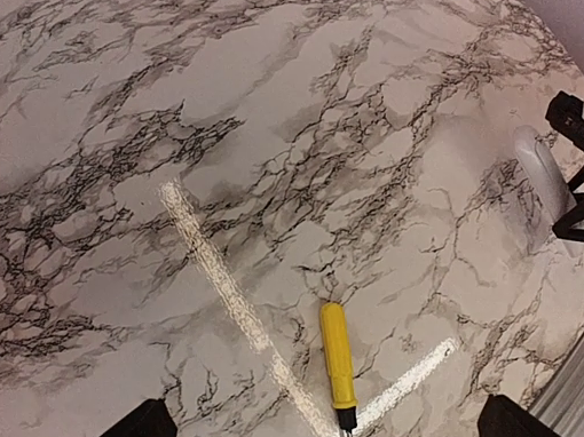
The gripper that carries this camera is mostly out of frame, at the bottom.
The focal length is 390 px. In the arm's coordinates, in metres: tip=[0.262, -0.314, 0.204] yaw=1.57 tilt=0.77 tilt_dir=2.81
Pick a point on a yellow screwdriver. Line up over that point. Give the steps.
Yellow screwdriver: pixel (338, 354)
Going straight down, the gripper lands at: (249, 370)
Offset right in the picture ≈ 0.065 m
Offset up in the picture ≈ 0.013 m
Picture right, in the arm's axes = (cos(yaw), sin(yaw)) = (cos(1.57), sin(1.57)) = (0.001, 1.000)
Picture up, in the arm's axes = (-sin(yaw), cos(yaw)) = (-1.000, 0.001)
Move = offset right × picture right + offset up × picture up = 0.065 × (0.001, 1.000) + 0.013 × (-1.000, 0.001) = (-0.013, 0.065) m
New position = tip + move = (0.262, -0.314) + (-0.013, 0.065) = (0.249, -0.249) m
Length of the move = √((-0.013)² + 0.065²) = 0.066 m
Lined up already (within 0.02 m)? 0.066 ≥ 0.02, so no
